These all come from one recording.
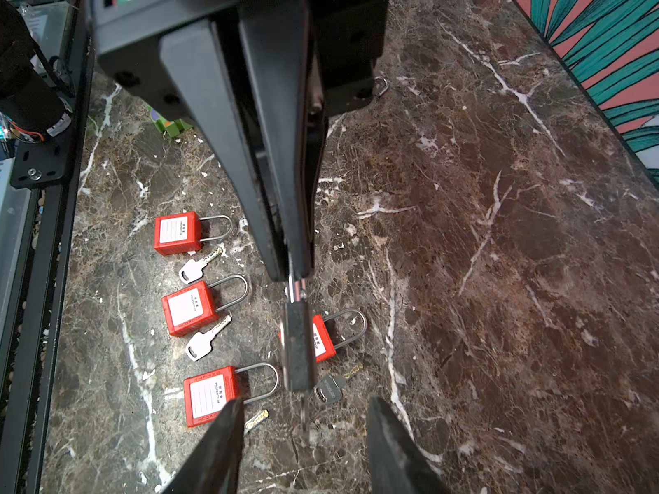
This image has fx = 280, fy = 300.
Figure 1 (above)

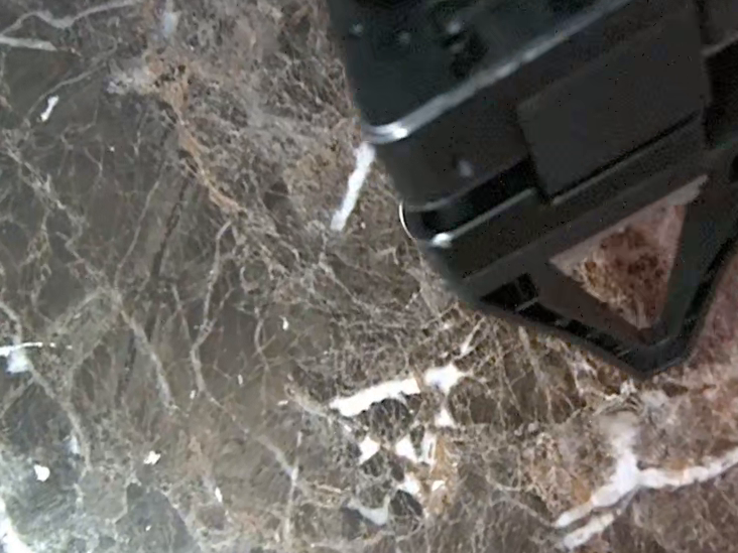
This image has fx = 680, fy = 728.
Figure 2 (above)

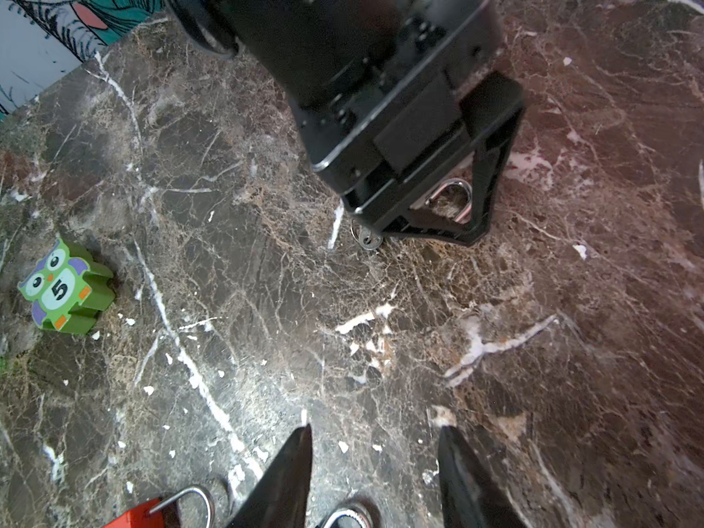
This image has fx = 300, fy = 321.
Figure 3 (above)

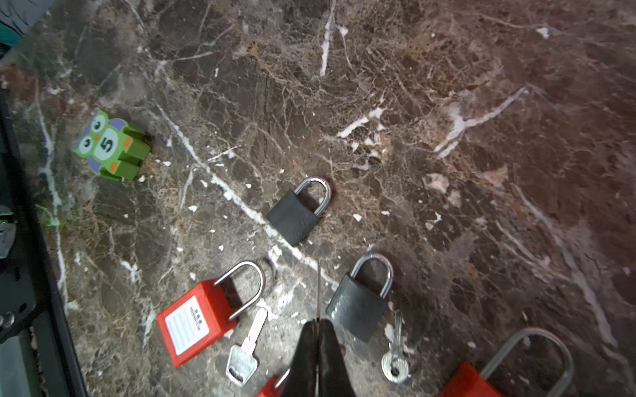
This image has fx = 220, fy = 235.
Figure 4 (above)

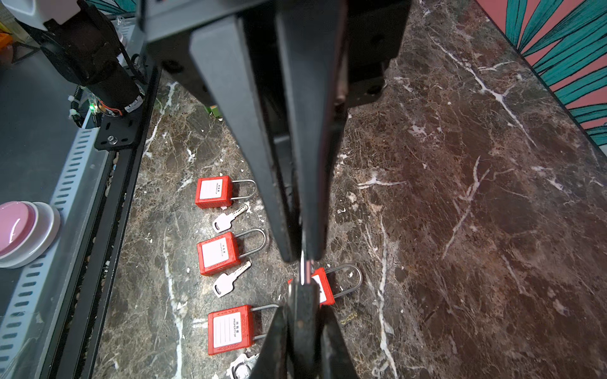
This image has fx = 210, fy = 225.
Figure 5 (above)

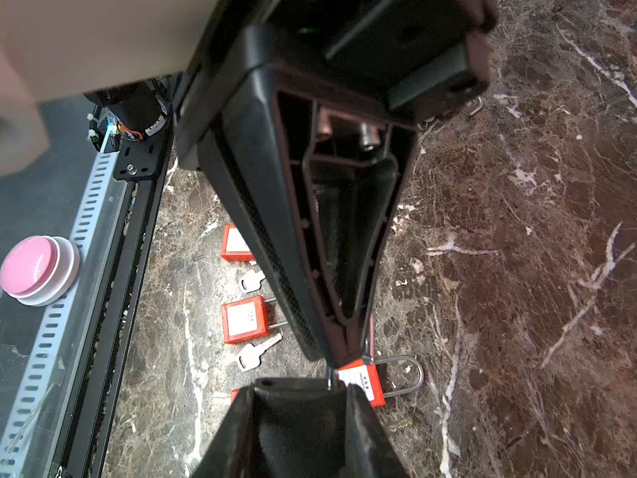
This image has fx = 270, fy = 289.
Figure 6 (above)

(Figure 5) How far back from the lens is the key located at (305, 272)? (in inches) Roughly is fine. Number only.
3
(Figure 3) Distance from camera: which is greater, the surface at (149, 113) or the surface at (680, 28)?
surface at (149, 113)
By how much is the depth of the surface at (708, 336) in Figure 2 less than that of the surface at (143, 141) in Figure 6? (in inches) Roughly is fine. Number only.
8
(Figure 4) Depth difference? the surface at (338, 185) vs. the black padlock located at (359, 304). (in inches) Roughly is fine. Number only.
1
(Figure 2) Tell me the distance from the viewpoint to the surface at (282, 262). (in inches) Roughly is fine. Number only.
9
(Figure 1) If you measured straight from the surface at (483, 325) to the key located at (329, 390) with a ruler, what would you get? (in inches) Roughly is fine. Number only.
7
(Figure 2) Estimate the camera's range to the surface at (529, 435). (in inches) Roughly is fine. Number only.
7
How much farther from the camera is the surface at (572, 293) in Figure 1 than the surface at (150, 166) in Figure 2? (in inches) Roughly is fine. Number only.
3
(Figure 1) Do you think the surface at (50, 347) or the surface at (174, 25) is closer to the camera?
surface at (174, 25)
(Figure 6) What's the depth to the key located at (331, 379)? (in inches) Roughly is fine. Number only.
4
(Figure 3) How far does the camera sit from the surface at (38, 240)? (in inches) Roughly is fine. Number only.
12
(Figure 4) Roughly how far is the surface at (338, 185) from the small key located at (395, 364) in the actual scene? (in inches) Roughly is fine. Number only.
5
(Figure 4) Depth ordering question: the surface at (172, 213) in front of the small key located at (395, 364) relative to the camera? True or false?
False
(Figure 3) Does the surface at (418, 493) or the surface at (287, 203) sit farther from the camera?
surface at (287, 203)
